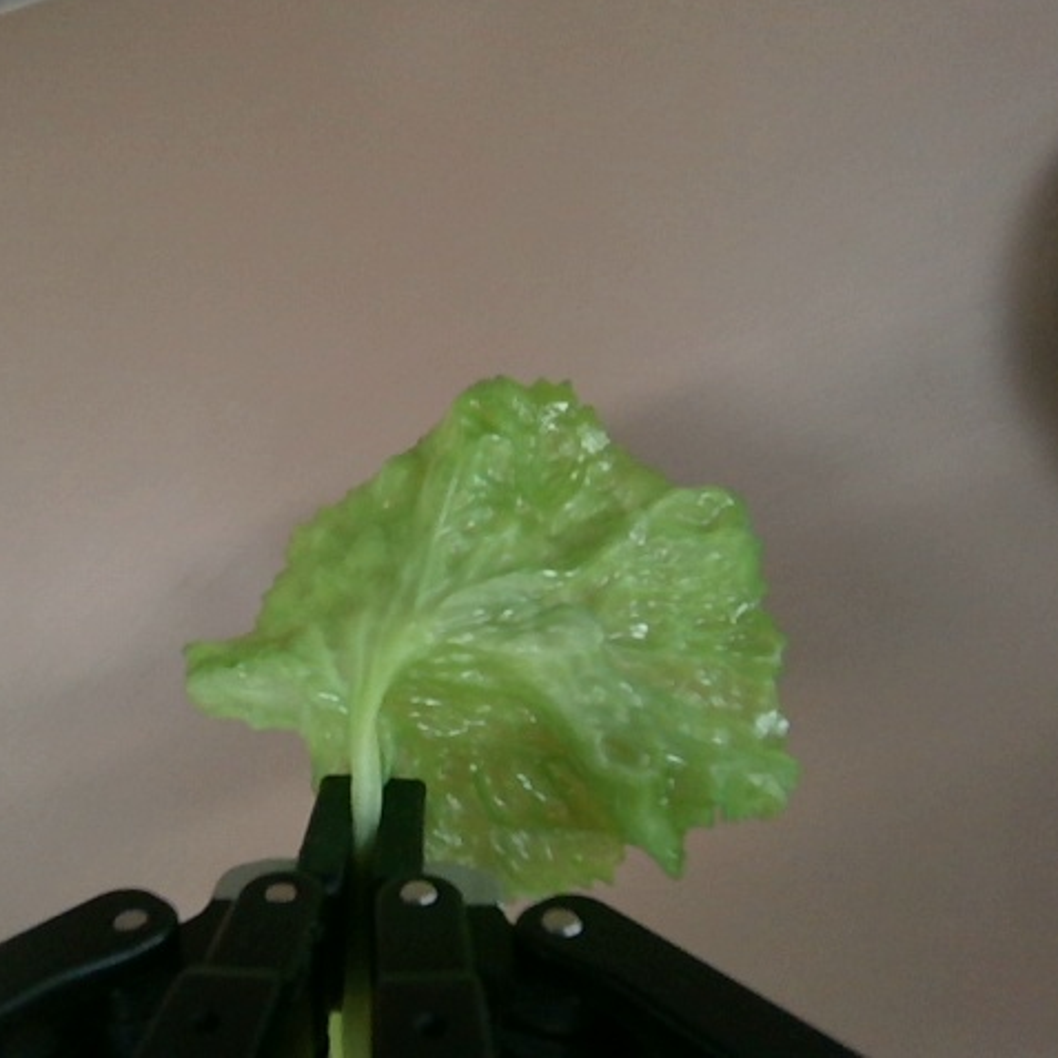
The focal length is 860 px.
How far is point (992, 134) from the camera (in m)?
0.332
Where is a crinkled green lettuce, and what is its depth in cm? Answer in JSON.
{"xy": [522, 624], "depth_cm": 15.7}
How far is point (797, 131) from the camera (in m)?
0.334
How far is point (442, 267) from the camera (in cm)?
33.8
